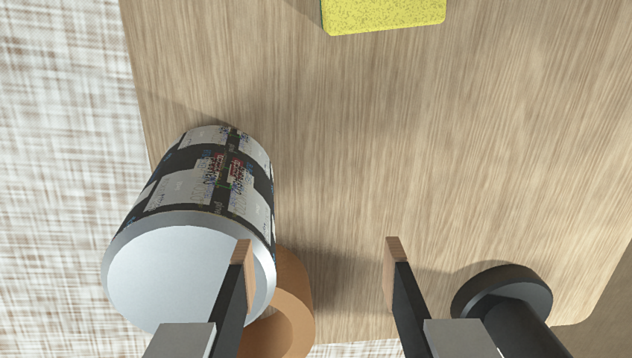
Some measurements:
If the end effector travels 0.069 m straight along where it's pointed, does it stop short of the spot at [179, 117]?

Yes.

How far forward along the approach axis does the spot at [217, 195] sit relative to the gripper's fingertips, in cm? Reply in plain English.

The gripper's remaining advance to be level with the spot at [217, 195] is 2.4 cm.

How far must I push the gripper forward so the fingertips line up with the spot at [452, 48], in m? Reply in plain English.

The approach-axis offset between the TCP and the spot at [452, 48] is 0.124 m.

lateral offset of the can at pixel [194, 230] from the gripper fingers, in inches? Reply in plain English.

In the left-right direction, the can at pixel [194, 230] is displaced from the claw by 1.9 in to the left.

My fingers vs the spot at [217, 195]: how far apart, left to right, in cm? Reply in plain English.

To be in line with the spot at [217, 195], the fingertips should slide 4.4 cm to the left.

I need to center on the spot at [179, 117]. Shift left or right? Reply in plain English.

To center on the spot at [179, 117], the arm must translate left.

